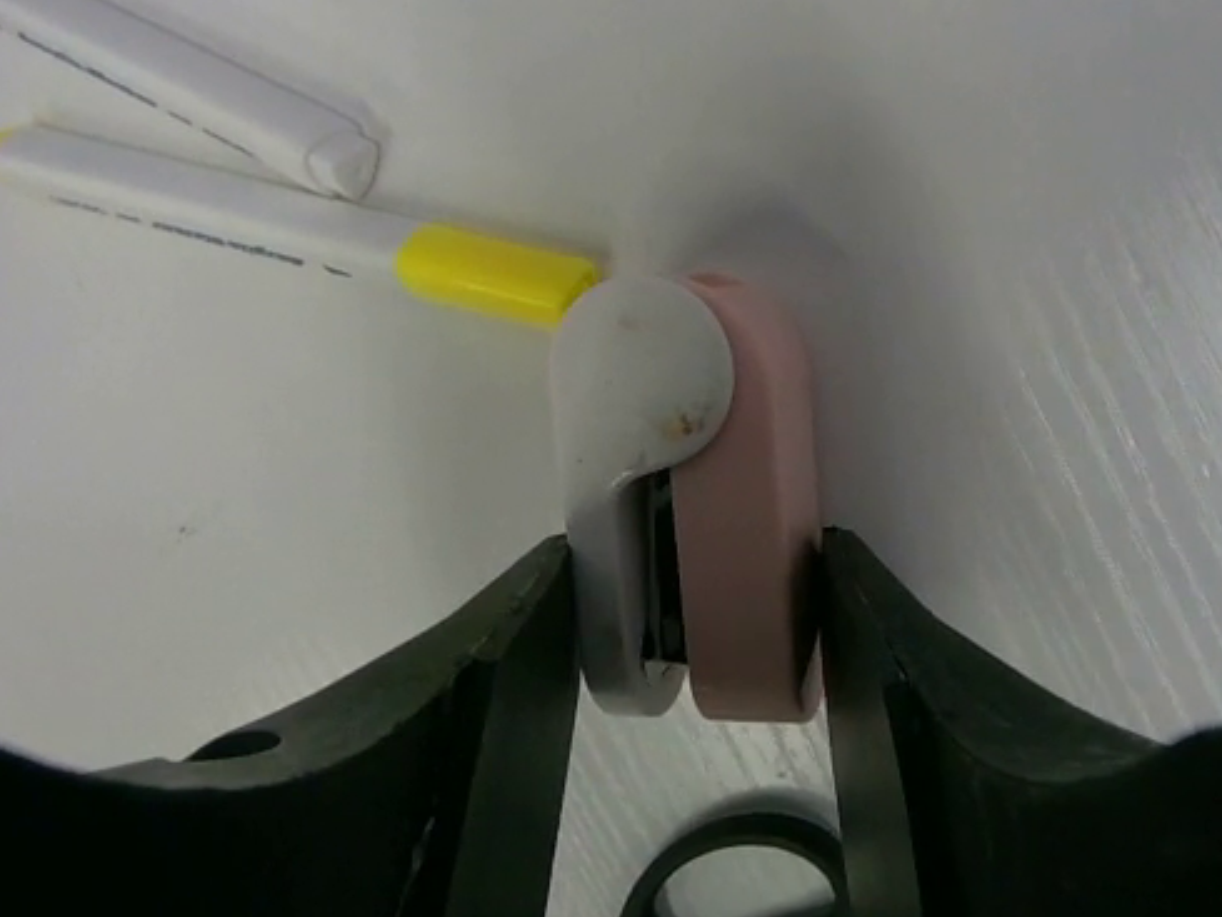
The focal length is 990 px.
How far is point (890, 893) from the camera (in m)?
0.075
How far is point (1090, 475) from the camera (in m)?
0.141
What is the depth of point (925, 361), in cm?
14.5
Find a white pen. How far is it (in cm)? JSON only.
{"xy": [151, 66], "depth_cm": 17.1}
